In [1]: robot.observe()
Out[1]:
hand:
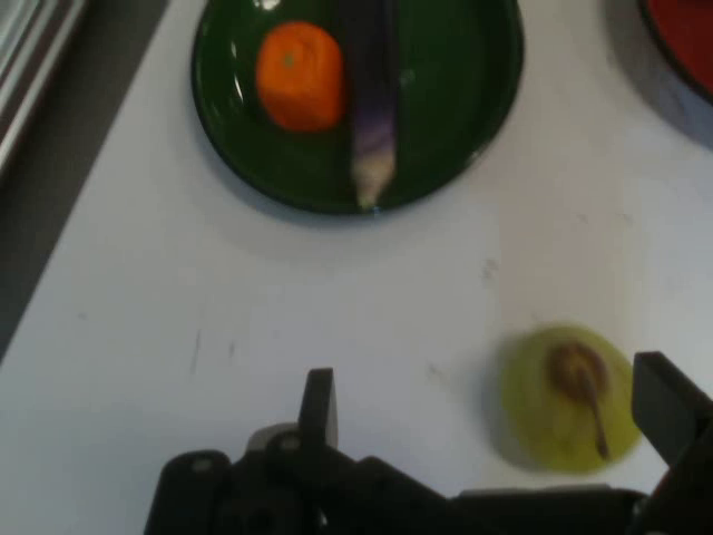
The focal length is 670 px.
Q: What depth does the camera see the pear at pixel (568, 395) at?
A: About 356 mm from the camera.
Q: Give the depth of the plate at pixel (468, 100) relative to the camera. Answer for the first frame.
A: Estimated at 450 mm.
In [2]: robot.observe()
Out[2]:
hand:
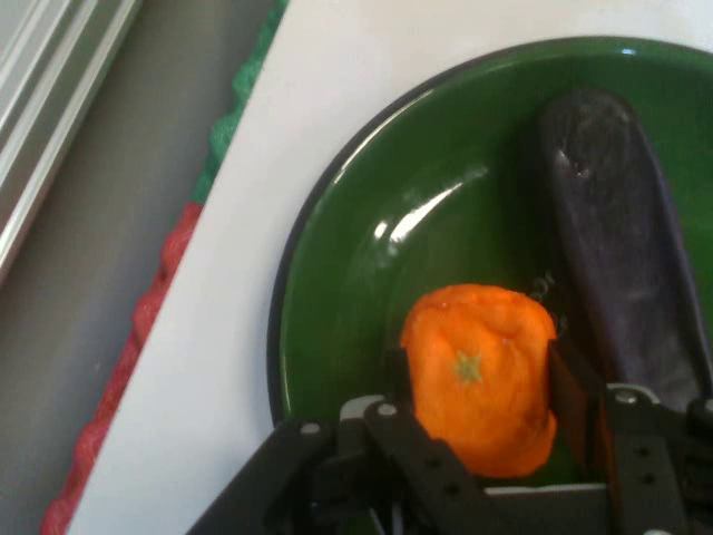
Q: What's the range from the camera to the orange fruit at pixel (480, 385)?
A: About 186 mm.
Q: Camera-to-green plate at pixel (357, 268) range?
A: 253 mm.
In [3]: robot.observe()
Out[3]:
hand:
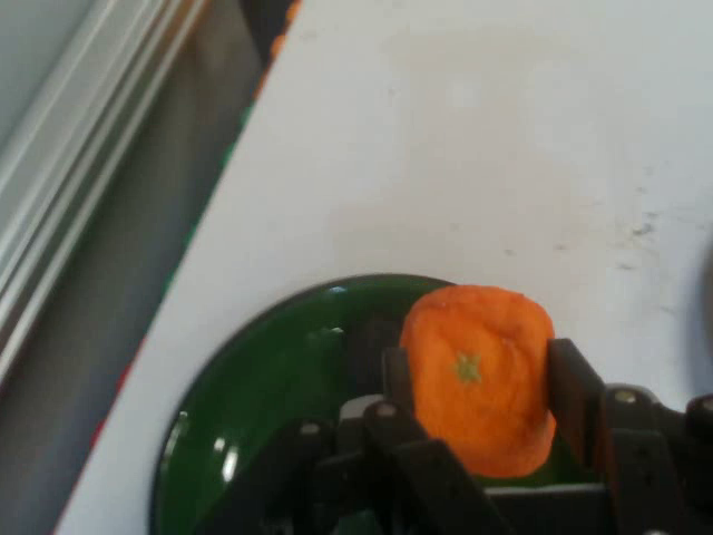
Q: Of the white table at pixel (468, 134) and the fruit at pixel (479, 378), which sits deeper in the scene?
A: The white table is the farther one.
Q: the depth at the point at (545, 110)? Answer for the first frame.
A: Roughly 451 mm from the viewpoint.
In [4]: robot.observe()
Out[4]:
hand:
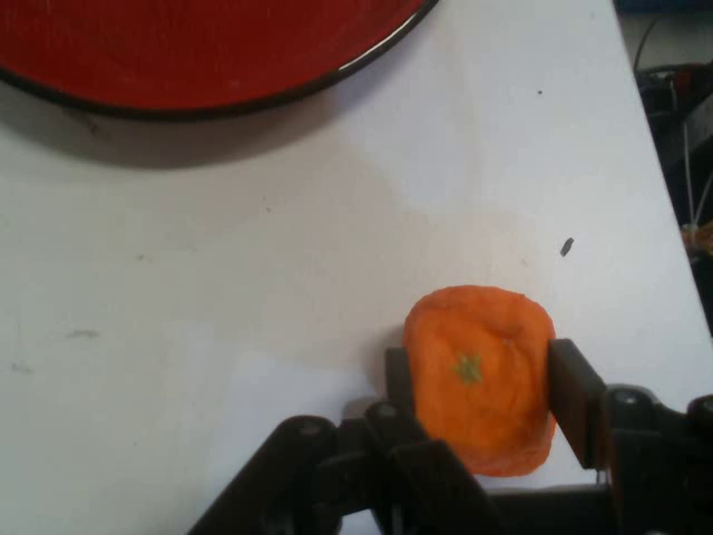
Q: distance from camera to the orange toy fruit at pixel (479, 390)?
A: 178 mm or so.
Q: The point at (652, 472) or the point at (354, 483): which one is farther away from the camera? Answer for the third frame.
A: It would be the point at (354, 483).
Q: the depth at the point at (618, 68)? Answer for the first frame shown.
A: Its depth is about 451 mm.
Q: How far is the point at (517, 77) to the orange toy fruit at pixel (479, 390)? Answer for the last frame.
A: About 155 mm.
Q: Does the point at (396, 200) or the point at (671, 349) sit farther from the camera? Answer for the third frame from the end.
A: Probably the point at (396, 200).
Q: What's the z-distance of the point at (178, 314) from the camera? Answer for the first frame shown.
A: About 451 mm.
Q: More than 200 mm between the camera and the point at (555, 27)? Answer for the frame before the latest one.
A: yes
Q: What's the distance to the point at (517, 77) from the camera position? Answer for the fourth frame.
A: Maybe 280 mm.
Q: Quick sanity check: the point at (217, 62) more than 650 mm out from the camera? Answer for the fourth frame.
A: no
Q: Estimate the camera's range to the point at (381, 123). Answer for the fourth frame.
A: It's roughly 275 mm from the lens.
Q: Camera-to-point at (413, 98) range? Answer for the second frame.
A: The camera is 245 mm from the point at (413, 98).
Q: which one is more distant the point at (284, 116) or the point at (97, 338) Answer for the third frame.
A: The point at (97, 338) is more distant.
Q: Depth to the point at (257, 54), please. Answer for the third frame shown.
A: Its depth is about 689 mm.
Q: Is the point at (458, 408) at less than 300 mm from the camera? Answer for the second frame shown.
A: yes
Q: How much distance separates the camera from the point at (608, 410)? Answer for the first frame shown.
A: The camera is 354 mm from the point at (608, 410).
